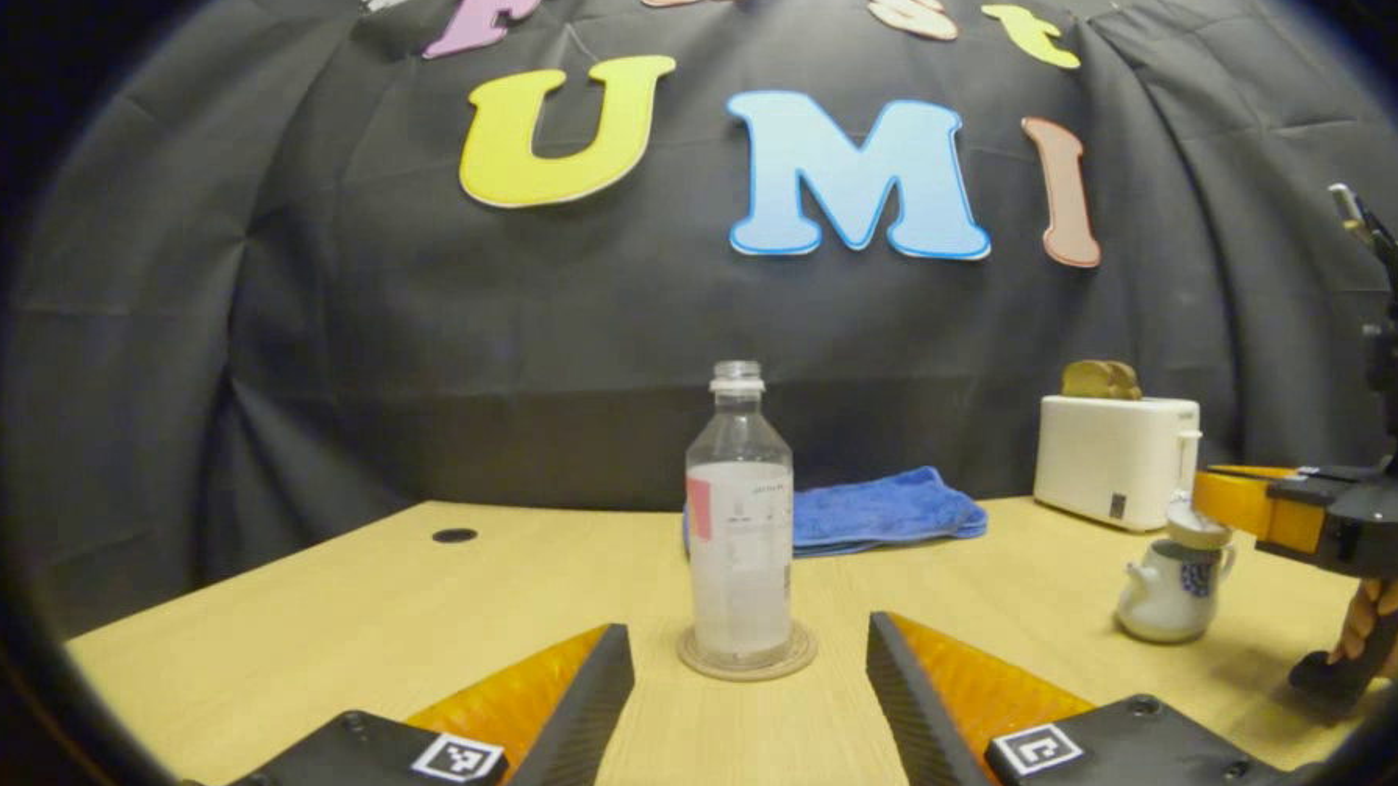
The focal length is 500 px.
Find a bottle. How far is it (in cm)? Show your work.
Location: (736, 460)
Endpoints: (688, 514), (792, 514)
Size in the image = 792 - 688 = 104 px
Real size ≈ 5.9 cm
Distance from the camera = focal length · real size / size in the image = 500 · 5.9 / 104 = 28.4 cm
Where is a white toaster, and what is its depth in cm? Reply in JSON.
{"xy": [1117, 444], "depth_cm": 45.7}
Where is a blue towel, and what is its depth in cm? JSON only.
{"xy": [895, 510], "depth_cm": 54.4}
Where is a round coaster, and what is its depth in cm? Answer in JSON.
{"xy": [798, 655], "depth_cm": 29.0}
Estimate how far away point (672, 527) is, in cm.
59.9
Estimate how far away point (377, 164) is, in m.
0.566
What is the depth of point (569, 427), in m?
0.629
